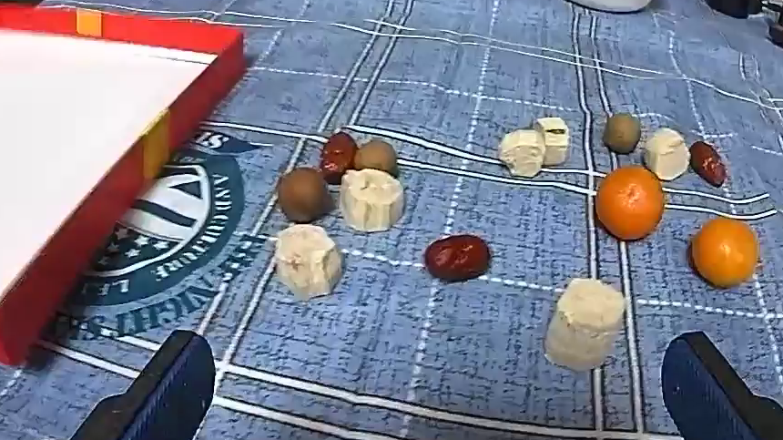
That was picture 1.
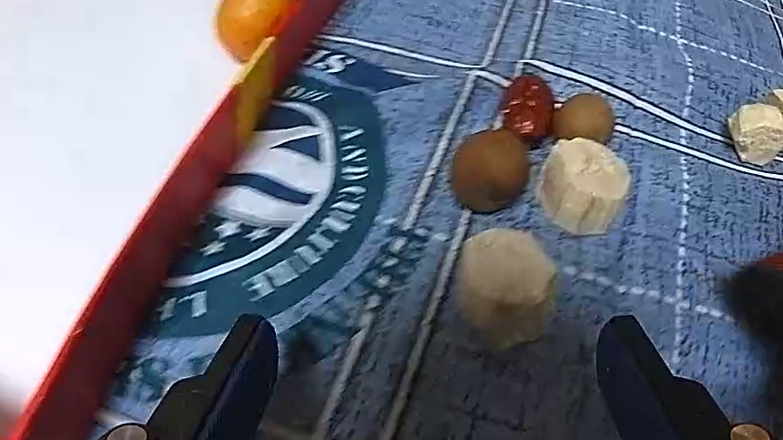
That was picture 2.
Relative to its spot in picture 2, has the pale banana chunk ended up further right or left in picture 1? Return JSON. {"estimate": "left"}
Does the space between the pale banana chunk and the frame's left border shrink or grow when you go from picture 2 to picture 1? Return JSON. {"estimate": "shrink"}
